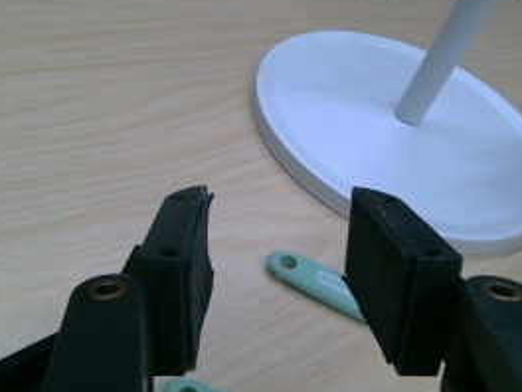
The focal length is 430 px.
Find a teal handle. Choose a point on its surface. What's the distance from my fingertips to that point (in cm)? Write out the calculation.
Where the fingertips would meet: pixel (289, 231), depth ~ 11.2 cm
Teal handle: pixel (305, 274), depth ~ 19.4 cm
Ahead = object depth - fingertip depth = 19.4 - 11.2 = 8.2 cm
Right of the fingertips ~ 1.5 cm
Down from the fingertips ~ 2.1 cm
Distance = sqrt(ahead**2 + right**2 + down**2) = sqrt(8.2**2 + 1.5**2 + 2.1**2) = 8.6 cm
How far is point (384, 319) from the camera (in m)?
0.089
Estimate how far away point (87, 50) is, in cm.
27.6
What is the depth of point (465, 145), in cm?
28.5
